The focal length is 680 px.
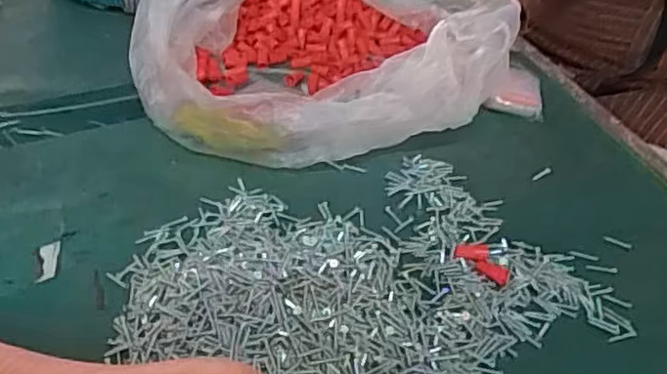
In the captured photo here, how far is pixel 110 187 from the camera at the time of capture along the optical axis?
52.7 cm

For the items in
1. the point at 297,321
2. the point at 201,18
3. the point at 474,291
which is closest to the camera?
the point at 297,321

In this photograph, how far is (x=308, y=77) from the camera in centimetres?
66.9

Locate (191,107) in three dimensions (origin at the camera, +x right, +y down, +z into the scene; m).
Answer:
(-0.116, -0.064, 0.545)

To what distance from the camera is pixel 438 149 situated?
61.6 centimetres

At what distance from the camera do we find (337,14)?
0.755m

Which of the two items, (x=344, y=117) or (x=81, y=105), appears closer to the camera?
(x=344, y=117)

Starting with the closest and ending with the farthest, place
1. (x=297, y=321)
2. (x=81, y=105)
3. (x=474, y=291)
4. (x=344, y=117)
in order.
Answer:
(x=297, y=321), (x=474, y=291), (x=344, y=117), (x=81, y=105)

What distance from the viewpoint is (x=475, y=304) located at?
46.8 cm

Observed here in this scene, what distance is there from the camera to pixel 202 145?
22.13 inches

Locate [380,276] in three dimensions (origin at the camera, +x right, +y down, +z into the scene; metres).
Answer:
(0.032, 0.063, 0.477)

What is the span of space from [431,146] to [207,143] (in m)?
0.200

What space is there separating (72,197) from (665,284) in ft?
1.479

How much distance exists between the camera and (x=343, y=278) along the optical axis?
0.454m

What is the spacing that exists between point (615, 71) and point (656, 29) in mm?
62

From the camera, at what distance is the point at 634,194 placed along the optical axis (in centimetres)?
60.6

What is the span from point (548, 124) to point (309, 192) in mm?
263

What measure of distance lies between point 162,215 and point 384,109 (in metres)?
0.191

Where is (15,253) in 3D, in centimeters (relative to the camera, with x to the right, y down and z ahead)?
(-22.4, 4.7, 46.2)

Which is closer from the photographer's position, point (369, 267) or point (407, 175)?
point (369, 267)

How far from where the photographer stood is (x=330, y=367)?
1.320 ft

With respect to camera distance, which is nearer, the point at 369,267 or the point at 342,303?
the point at 342,303

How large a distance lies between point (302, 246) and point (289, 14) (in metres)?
0.372
